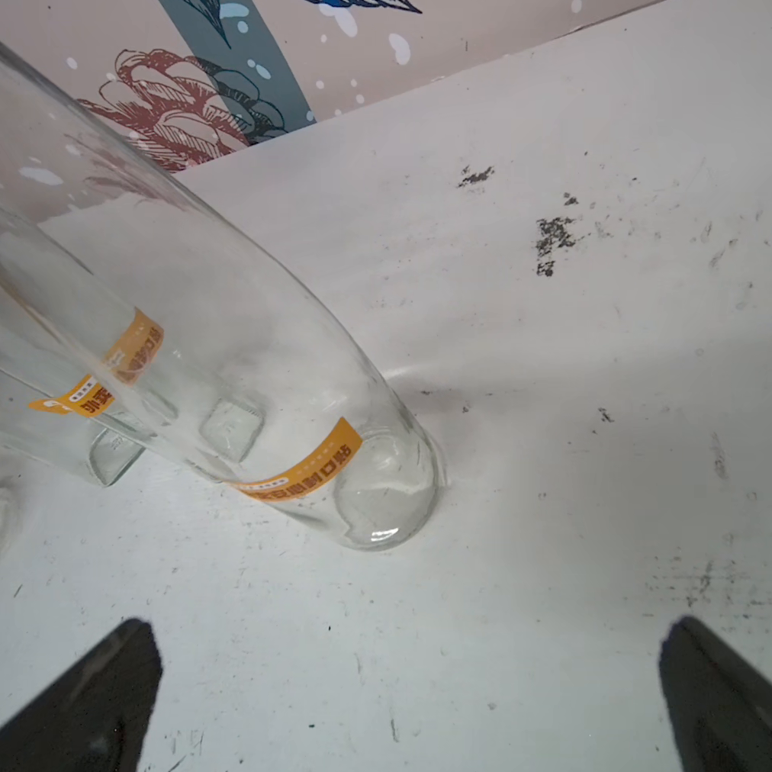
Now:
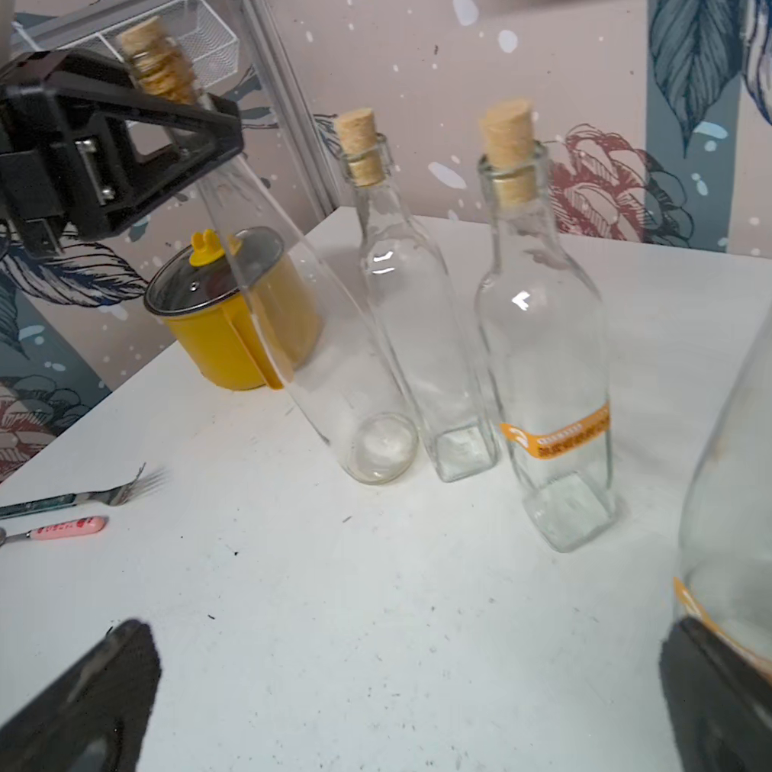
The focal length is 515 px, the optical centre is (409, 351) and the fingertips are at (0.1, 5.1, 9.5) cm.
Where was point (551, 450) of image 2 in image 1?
[97, 400]
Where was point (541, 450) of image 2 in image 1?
[86, 406]
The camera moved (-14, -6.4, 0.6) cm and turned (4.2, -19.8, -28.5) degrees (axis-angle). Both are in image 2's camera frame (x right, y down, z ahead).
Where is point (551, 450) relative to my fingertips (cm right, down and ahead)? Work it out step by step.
Same point in image 1: (97, 400)
Lens distortion: small
Corrected for the turn = (97, 400) rotated by (-4.2, 19.8, 28.5) degrees = (303, 333)
Disparity in x = 303 - 551 = -248 px
Pixels from centre = 303 - 409 = -106 px
Depth = (focal length * move right - pixels from centre * move ahead) / disparity = (515 * (-14) - (-106) * 0.6) / (-248) = (-7210 - (-63.6)) / (-248) = -7146.4 / (-248) = 28.8 cm
Right of the camera ≈ 7.9 cm
Down from the camera ≈ 5.2 cm
From the fingertips = (right, down, depth) - fingertips = (7.9, 5.2, 28.8) - (0.1, 5.1, 9.5) = (7.8, 0.1, 19.3) cm
Is that point where the fingertips would close? no
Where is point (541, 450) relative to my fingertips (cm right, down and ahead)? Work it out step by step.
Same point in image 1: (86, 406)
Lens distortion: small
Corrected for the turn = (86, 406) rotated by (-4.2, 19.8, 28.5) degrees = (293, 333)
Disparity in x = 293 - 541 = -248 px
Pixels from centre = 293 - 409 = -116 px
Depth = (focal length * move right - pixels from centre * move ahead) / disparity = (515 * (-14) - (-116) * 0.6) / (-248) = (-7210 - (-69.6)) / (-248) = -7140.4 / (-248) = 28.8 cm
Right of the camera ≈ 7.4 cm
Down from the camera ≈ 5.2 cm
From the fingertips = (right, down, depth) - fingertips = (7.4, 5.2, 28.8) - (0.1, 5.1, 9.5) = (7.3, 0.1, 19.3) cm
Is that point where the fingertips would close? no
